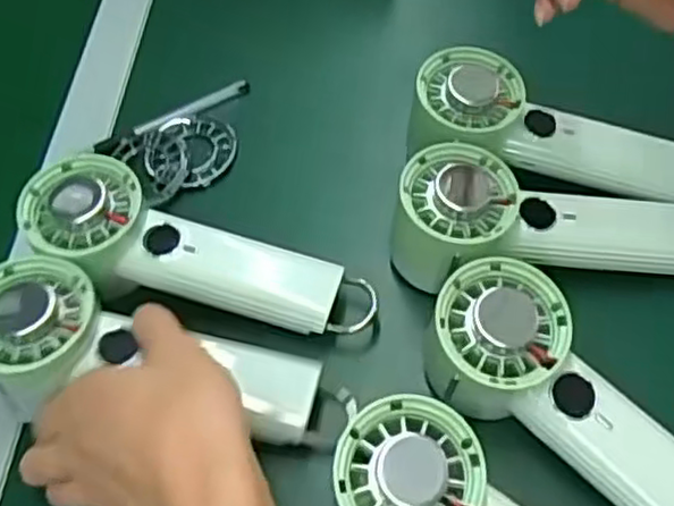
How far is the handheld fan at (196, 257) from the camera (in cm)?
41.7
